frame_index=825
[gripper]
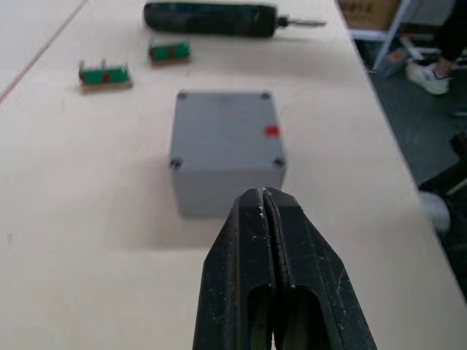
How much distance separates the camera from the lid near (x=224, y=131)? The camera is 190 millimetres from the lid near (x=224, y=131).
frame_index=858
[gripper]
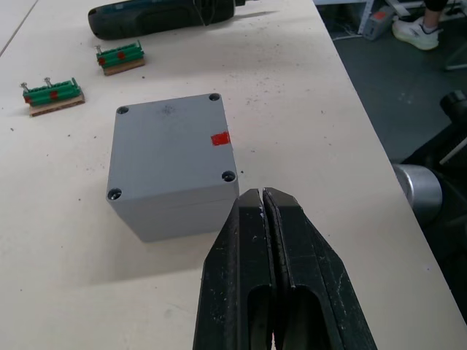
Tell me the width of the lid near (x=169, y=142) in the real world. About 70 millimetres across.
